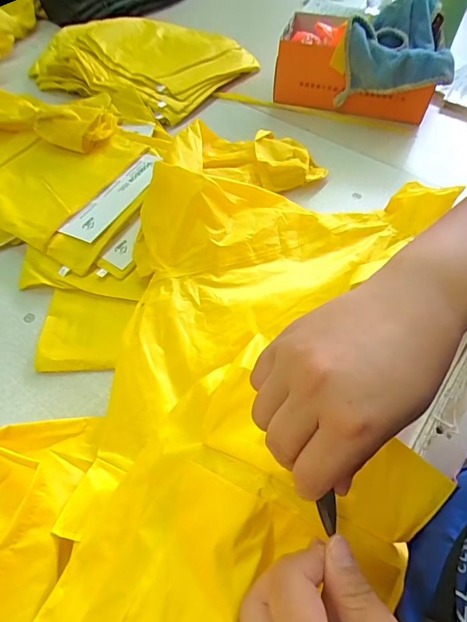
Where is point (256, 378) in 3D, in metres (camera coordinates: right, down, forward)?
(0.013, 0.039, 0.225)

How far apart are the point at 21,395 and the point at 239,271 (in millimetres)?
293

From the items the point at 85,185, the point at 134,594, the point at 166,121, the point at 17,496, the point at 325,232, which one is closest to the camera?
the point at 134,594

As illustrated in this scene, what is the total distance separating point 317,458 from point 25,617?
0.286 meters

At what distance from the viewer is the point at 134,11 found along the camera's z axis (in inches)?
39.01

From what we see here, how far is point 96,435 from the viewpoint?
39.9 cm

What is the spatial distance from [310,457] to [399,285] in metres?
0.100

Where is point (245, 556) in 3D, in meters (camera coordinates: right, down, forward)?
(0.007, 0.151, 0.240)

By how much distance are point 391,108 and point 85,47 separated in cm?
66.1

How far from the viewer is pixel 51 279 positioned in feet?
1.720

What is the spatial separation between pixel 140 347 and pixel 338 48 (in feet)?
2.160

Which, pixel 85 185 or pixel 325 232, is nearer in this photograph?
pixel 325 232

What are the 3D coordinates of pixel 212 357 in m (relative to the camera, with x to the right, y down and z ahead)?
(-0.023, 0.050, 0.424)

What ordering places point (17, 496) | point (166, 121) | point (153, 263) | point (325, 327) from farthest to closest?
point (166, 121) > point (153, 263) > point (17, 496) > point (325, 327)

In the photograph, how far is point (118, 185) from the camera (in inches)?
23.83

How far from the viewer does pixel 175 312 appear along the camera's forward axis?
1.458ft

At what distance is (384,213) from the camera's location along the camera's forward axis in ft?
1.910

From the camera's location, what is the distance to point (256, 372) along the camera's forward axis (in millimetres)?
225

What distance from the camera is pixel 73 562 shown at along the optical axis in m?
0.320

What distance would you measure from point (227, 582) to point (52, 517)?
0.183 meters

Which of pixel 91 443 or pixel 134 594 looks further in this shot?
pixel 91 443

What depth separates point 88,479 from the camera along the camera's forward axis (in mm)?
368

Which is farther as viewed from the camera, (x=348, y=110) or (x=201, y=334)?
(x=348, y=110)
